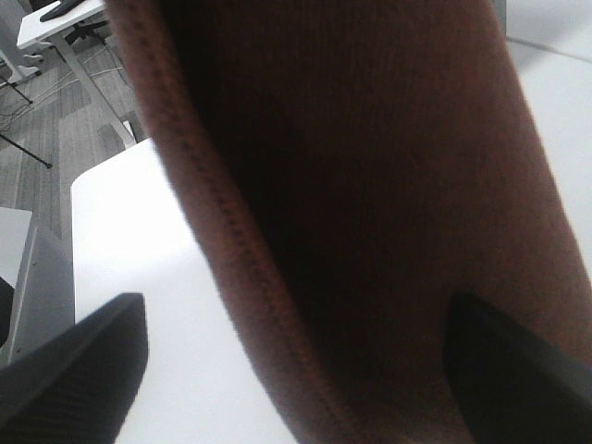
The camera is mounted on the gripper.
the point at 190,430 camera range = 24.5cm.
depth to the point at 3,376 = 7.7cm.
3D dist the point at 190,430 to the point at 560,371 = 21.1cm.
the point at 423,213 to the point at 3,376 straight line = 8.7cm.
spatial distance the point at 45,154 to the point at 89,115 = 23.0cm.
measured depth of the point at 423,213 = 10.7cm.
